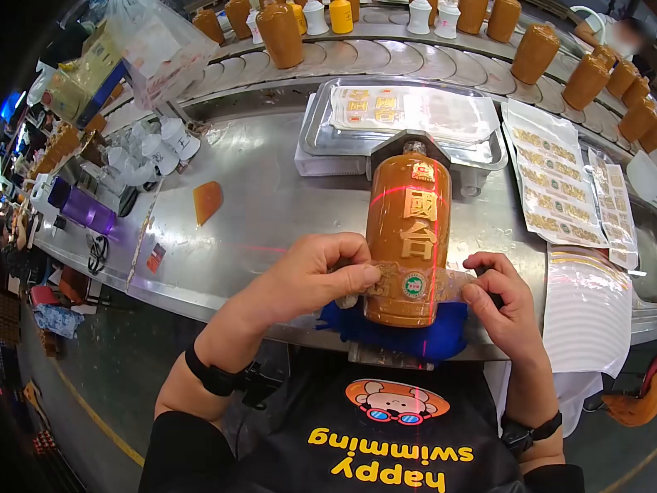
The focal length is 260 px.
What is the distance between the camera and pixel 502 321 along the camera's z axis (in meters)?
0.194

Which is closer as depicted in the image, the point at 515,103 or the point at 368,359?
the point at 368,359

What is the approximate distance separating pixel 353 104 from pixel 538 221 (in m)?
0.350

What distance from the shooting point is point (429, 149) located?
0.260 m

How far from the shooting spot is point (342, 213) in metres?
0.372

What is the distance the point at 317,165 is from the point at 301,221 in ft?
0.289

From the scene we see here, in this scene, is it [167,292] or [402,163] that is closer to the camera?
[402,163]

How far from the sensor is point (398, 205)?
0.218m

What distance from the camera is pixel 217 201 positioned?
1.382 ft

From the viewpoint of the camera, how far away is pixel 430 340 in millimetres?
243

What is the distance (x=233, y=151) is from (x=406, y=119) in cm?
32.1

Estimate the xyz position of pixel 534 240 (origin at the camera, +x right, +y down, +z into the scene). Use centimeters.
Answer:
(31.6, -1.3, 30.2)

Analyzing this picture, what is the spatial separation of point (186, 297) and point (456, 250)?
0.422 meters

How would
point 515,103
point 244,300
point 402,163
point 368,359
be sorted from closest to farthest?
point 244,300 < point 402,163 < point 368,359 < point 515,103

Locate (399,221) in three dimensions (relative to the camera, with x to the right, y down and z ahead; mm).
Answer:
(61, -22, 216)

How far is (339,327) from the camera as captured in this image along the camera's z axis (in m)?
0.295

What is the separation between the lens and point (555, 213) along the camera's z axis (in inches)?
11.74

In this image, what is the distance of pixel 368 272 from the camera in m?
0.214

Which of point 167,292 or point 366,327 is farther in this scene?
point 167,292

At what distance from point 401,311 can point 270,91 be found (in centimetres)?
49.4

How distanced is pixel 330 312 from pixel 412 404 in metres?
0.148

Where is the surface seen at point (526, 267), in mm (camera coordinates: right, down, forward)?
(290, 28, 295)

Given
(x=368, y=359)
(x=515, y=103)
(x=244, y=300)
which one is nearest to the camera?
(x=244, y=300)
